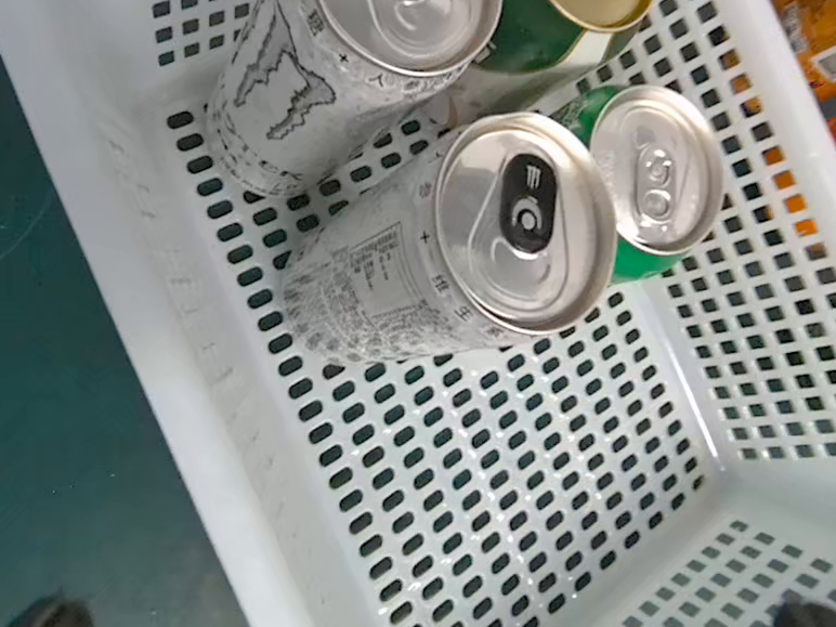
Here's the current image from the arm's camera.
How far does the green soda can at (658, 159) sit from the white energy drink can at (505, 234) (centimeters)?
Roughly 8.2 centimetres.
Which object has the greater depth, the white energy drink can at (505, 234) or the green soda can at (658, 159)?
The green soda can.
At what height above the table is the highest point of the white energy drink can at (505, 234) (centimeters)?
Roughly 14.7 centimetres.
